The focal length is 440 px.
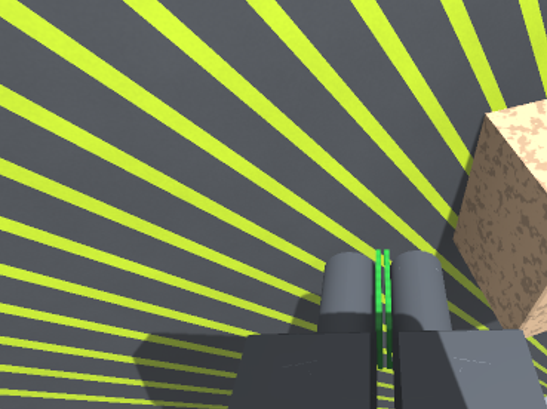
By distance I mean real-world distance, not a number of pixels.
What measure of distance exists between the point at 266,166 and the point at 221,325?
0.281 feet

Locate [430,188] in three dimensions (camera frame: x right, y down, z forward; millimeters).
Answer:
(55, -6, 148)

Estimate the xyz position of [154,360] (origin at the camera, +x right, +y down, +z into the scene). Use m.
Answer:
(-0.047, 0.065, 0.195)

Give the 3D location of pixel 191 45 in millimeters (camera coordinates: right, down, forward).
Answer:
(-15, -32, 99)

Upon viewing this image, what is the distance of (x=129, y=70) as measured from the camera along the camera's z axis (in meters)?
0.10

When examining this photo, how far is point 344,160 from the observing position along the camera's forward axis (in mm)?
131

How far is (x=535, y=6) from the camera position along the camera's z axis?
103 millimetres

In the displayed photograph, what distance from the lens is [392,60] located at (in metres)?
0.11

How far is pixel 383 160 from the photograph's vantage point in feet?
0.44

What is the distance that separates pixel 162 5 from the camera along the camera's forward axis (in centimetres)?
9.3

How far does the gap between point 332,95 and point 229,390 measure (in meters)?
0.18

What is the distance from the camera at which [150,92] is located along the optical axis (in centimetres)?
10.6

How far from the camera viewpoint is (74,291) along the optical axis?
0.495 feet

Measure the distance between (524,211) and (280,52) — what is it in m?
0.08

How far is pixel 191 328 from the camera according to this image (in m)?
0.18
